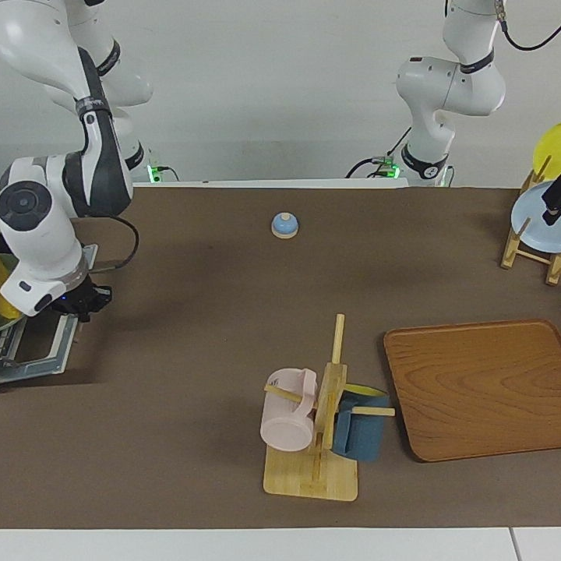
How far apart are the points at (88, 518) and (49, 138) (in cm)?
150.5
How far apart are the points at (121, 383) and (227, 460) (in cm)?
25.4
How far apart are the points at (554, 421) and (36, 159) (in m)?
0.994
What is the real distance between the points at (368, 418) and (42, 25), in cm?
73.1
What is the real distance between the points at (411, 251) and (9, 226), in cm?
84.2
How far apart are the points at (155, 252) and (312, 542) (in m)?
0.683
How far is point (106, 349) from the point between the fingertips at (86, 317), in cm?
8.0
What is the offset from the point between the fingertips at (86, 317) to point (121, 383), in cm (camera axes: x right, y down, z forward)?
7.3, 12.7, -0.9
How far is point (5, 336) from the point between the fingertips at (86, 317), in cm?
16.2
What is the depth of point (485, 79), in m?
1.075
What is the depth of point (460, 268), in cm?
110.0
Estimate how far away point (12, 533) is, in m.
0.774
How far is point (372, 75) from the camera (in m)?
1.680
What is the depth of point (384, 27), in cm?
154.1
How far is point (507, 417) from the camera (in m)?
0.895
